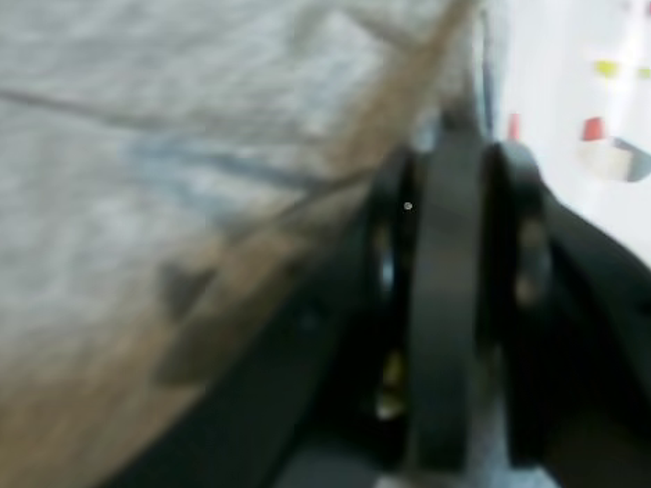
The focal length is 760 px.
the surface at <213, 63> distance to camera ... 14.1 centimetres
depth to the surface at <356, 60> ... 13.8 centimetres
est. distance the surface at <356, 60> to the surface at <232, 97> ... 2.3 centimetres
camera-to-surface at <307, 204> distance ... 14.3 centimetres
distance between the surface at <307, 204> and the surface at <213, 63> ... 3.0 centimetres
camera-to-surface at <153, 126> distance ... 14.4 centimetres
